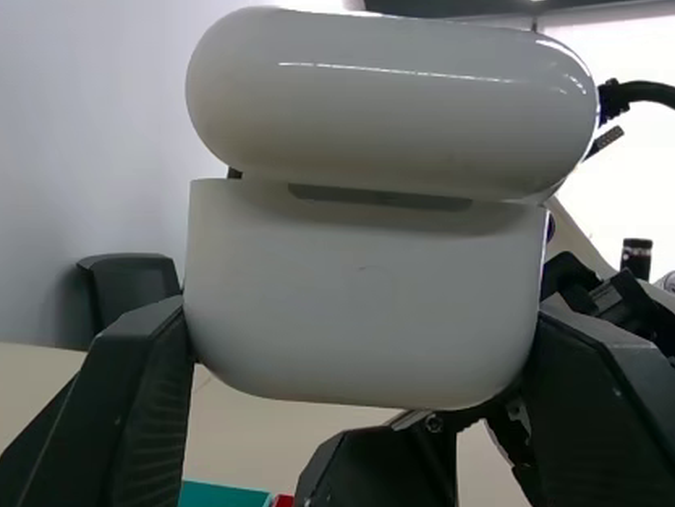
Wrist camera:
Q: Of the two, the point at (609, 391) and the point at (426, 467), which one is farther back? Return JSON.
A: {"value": "point at (426, 467)"}
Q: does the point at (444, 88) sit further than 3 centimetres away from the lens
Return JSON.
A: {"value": true}
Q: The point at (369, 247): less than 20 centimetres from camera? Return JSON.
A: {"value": true}
